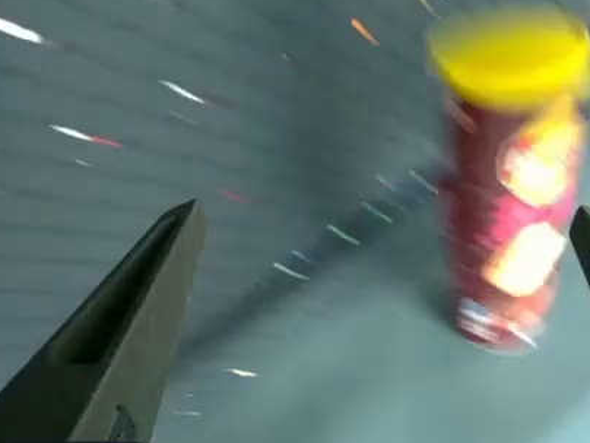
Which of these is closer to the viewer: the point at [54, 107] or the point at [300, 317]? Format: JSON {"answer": "point at [54, 107]"}
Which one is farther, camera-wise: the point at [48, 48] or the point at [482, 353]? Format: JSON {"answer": "point at [482, 353]"}
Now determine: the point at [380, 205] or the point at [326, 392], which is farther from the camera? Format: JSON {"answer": "point at [380, 205]"}
